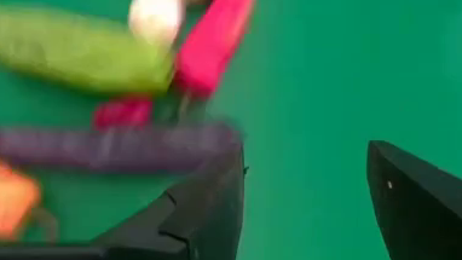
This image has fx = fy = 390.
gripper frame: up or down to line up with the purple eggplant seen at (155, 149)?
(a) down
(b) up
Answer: a
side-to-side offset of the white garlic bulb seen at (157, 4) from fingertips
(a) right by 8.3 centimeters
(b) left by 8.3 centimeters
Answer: b
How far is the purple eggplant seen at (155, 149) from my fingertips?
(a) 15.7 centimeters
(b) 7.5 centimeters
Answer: a
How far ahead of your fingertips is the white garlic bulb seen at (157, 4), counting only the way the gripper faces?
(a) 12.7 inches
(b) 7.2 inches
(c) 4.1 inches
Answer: b
